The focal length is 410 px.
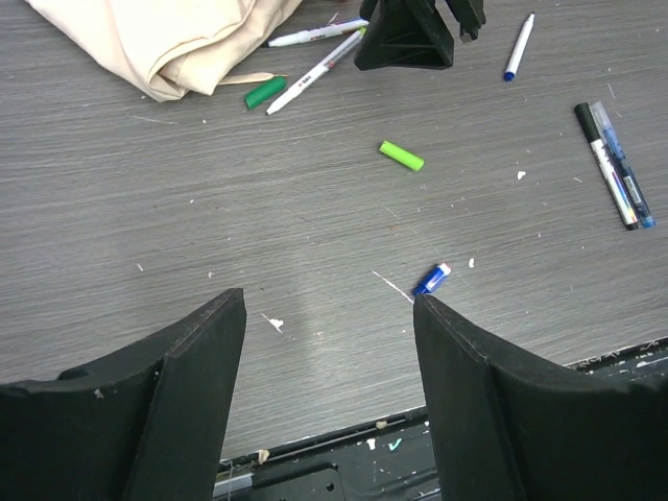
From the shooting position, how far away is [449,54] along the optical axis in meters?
0.275

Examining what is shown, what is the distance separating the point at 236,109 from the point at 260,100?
0.91 inches

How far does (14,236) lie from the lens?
1.060 ft

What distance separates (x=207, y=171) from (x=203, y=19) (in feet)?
0.392

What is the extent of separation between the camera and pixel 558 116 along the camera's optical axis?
423 mm

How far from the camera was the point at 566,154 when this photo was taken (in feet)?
1.374

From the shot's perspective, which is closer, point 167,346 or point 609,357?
point 167,346

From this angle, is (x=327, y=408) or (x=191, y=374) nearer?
(x=191, y=374)

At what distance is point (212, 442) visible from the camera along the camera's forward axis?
110 mm

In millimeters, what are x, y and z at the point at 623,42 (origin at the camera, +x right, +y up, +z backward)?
(323, 234, -450)

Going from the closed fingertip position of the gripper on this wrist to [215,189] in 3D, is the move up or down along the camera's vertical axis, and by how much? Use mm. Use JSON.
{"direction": "up", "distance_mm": 72}

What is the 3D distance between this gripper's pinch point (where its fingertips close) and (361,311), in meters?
0.218

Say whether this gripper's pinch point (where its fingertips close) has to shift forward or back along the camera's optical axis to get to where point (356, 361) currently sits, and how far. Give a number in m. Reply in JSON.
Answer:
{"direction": "forward", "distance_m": 0.207}

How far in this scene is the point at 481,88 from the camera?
412 millimetres

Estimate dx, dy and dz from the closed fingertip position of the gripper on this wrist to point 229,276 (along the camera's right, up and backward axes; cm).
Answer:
(-8.7, -0.3, -19.8)

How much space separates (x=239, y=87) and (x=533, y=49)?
311 millimetres

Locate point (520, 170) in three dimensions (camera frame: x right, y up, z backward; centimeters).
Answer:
(18.7, 8.2, -40.7)

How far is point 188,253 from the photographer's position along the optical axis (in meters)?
0.344

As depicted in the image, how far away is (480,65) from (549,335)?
10.98 inches

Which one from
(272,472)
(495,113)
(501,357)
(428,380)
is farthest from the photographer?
(495,113)

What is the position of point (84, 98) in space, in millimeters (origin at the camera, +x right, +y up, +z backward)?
(-214, 132, -346)

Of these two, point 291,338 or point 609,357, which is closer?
point 291,338

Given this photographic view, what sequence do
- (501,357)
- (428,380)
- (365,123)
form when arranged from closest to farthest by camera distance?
1. (501,357)
2. (428,380)
3. (365,123)

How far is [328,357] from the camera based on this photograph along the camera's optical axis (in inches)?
13.90

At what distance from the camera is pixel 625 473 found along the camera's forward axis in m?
0.047

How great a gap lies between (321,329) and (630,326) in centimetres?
31.4

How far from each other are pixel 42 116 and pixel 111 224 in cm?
10.9
